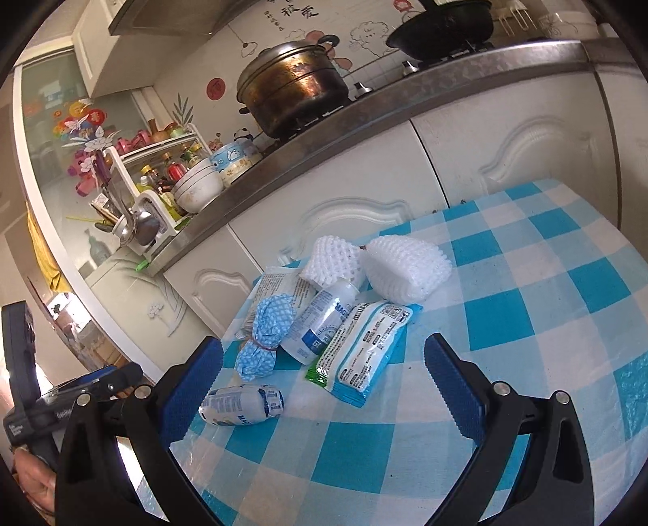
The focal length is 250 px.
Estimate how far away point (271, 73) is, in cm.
42.0
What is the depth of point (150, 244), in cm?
61.4
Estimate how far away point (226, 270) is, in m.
0.595
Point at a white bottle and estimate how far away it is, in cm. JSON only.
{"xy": [314, 329], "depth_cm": 23.4}
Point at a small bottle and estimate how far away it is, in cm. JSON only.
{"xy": [176, 170], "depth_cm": 63.4}
